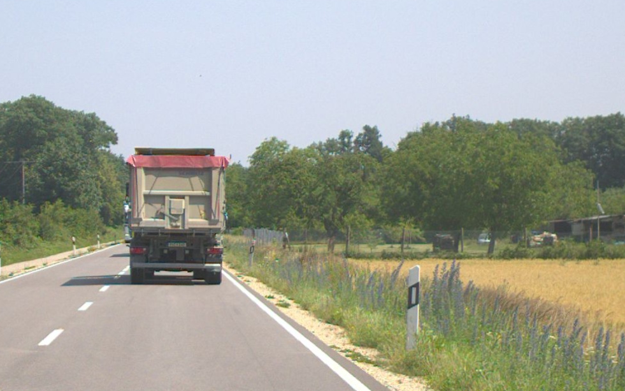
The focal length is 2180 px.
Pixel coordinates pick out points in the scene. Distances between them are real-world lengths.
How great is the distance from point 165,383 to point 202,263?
35.5 m

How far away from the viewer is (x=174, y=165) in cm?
5670

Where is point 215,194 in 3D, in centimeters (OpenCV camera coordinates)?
(-252, -4, 5651)

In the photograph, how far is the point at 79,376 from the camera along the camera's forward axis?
2186 cm

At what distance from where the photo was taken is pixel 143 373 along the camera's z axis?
22.3 metres

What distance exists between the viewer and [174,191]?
5644 cm

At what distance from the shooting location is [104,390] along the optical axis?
20.0 meters

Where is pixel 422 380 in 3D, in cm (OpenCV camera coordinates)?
(112, 188, 2246)

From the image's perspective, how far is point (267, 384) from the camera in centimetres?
2097

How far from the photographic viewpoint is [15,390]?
19.8 meters

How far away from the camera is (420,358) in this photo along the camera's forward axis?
24036 mm

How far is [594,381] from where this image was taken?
1902 centimetres

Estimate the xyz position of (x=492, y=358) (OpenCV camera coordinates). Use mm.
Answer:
(1898, 1711, 23099)
